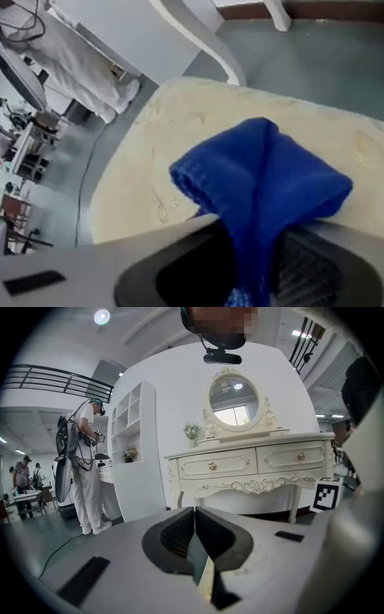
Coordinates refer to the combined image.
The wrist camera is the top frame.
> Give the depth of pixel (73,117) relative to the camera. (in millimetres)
About 2161 mm
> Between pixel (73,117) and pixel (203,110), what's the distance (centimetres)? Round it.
About 238 cm
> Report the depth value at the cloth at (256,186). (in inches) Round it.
About 4 in
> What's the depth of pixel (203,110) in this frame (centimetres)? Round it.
About 19 cm
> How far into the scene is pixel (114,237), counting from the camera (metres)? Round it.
About 0.21 m
